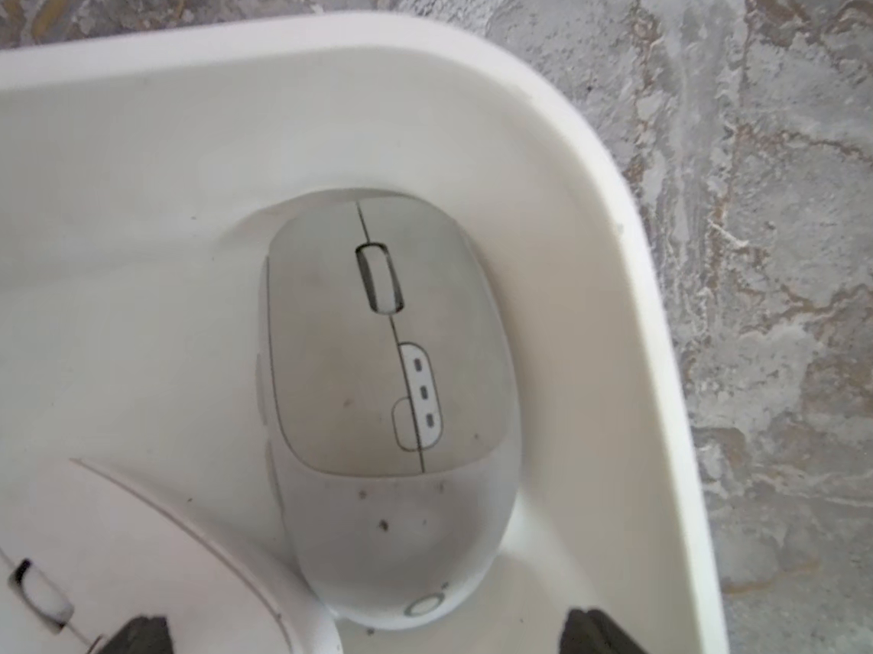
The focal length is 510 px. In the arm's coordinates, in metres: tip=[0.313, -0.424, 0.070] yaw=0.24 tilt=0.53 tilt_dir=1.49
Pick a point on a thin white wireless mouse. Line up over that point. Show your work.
Thin white wireless mouse: at (81, 553)
Going straight down, the gripper lands at: (352, 590)
Error right in the picture ≈ -0.060 m
Error up in the picture ≈ 0.006 m
Picture right, in the arm's axes = (cos(yaw), sin(yaw)) = (cos(0.24), sin(0.24)) = (0.971, 0.238)
Picture up, in the arm's axes = (-sin(yaw), cos(yaw)) = (-0.238, 0.971)
Move = error right × picture right + error up × picture up = -0.060 × (0.971, 0.238) + 0.006 × (-0.238, 0.971) = (-0.060, -0.008) m
New position = tip + move = (0.313, -0.424) + (-0.060, -0.008) = (0.253, -0.432) m
Length of the move = √((-0.060)² + (-0.008)²) = 0.061 m
Already lined up (within 0.02 m)? 0.061 ≥ 0.02, so no
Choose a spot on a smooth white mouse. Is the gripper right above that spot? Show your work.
Smooth white mouse: at (387, 378)
Going straight down, the gripper lands at: (352, 590)
Error right in the picture ≈ 0.007 m
Error up in the picture ≈ 0.042 m
Picture right, in the arm's axes = (cos(yaw), sin(yaw)) = (cos(0.24), sin(0.24)) = (0.971, 0.238)
Picture up, in the arm's axes = (-sin(yaw), cos(yaw)) = (-0.238, 0.971)
Move = error right × picture right + error up × picture up = 0.007 × (0.971, 0.238) + 0.042 × (-0.238, 0.971) = (-0.003, 0.042) m
New position = tip + move = (0.313, -0.424) + (-0.003, 0.042) = (0.310, -0.382) m
Length of the move = √((-0.003)² + 0.042²) = 0.042 m
Lined up (within 0.02 m)? 0.042 ≥ 0.02, so no
